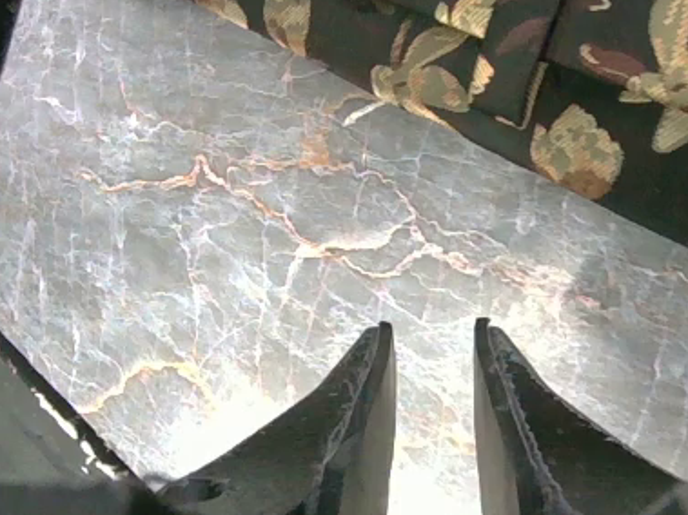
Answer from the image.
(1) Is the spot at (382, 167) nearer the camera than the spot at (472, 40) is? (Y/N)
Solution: N.
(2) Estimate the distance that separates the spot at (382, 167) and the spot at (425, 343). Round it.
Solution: 5 cm.
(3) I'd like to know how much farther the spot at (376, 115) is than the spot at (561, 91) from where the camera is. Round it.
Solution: 4 cm.
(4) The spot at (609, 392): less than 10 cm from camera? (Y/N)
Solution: N.
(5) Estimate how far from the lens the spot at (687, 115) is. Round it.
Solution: 15 cm.
